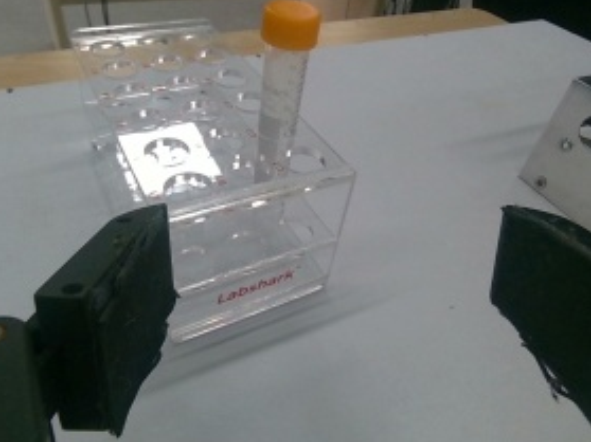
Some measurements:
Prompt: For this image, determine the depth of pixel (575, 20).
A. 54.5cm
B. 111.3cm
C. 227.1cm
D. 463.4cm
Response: B. 111.3cm

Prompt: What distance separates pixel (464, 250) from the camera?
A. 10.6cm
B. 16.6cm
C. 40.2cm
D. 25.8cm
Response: D. 25.8cm

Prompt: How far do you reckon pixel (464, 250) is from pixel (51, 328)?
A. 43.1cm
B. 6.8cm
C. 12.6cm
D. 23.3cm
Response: D. 23.3cm

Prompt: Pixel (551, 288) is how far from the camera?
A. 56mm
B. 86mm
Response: B. 86mm

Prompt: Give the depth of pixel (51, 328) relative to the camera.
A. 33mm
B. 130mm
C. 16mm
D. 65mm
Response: D. 65mm

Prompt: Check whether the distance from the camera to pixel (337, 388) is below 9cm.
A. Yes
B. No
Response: B. No

